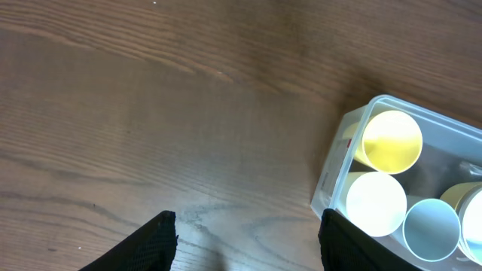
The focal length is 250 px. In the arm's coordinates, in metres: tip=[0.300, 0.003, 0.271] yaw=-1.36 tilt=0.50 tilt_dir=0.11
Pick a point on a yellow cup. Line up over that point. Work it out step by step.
Yellow cup: at (388, 150)
Where the gripper would land: (232, 165)
Offset right in the image ≈ 0.208 m
Offset up in the image ≈ 0.026 m
Image right, in the arm's axes = (cos(yaw), sin(yaw)) = (cos(-1.36), sin(-1.36)) = (0.209, -0.978)
Image up, in the arm's axes = (-sin(yaw), cos(yaw)) = (0.978, 0.209)
Move = offset right · image right + offset up · image up = 0.208 · (0.209, -0.978) + 0.026 · (0.978, 0.209) = (0.069, -0.198) m
Target = tip + move = (0.300, 0.003) + (0.069, -0.198) = (0.369, -0.195) m
Length of the move = √(0.069² + (-0.198)²) = 0.210 m
Lined up before the move (within 0.02 m)? 0.210 ≥ 0.02, so no
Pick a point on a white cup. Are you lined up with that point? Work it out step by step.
White cup: at (372, 206)
Where the gripper would land: (232, 165)
Offset right in the image ≈ 0.169 m
Offset up in the image ≈ -0.042 m
Image right, in the arm's axes = (cos(yaw), sin(yaw)) = (cos(-1.36), sin(-1.36)) = (0.209, -0.978)
Image up, in the arm's axes = (-sin(yaw), cos(yaw)) = (0.978, 0.209)
Move = offset right · image right + offset up · image up = 0.169 · (0.209, -0.978) + (-0.042) · (0.978, 0.209) = (-0.006, -0.174) m
Target = tip + move = (0.300, 0.003) + (-0.006, -0.174) = (0.294, -0.171) m
Length of the move = √((-0.006)² + (-0.174)²) = 0.174 m
Lined up (within 0.02 m)? 0.174 ≥ 0.02, so no
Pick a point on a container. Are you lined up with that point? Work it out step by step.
Container: at (453, 138)
Where the gripper would land: (232, 165)
Offset right in the image ≈ 0.303 m
Offset up in the image ≈ 0.043 m
Image right, in the arm's axes = (cos(yaw), sin(yaw)) = (cos(-1.36), sin(-1.36)) = (0.209, -0.978)
Image up, in the arm's axes = (-sin(yaw), cos(yaw)) = (0.978, 0.209)
Move = offset right · image right + offset up · image up = 0.303 · (0.209, -0.978) + 0.043 · (0.978, 0.209) = (0.105, -0.287) m
Target = tip + move = (0.300, 0.003) + (0.105, -0.287) = (0.405, -0.284) m
Length of the move = √(0.105² + (-0.287)²) = 0.306 m
Lined up (within 0.02 m)? 0.306 ≥ 0.02, so no
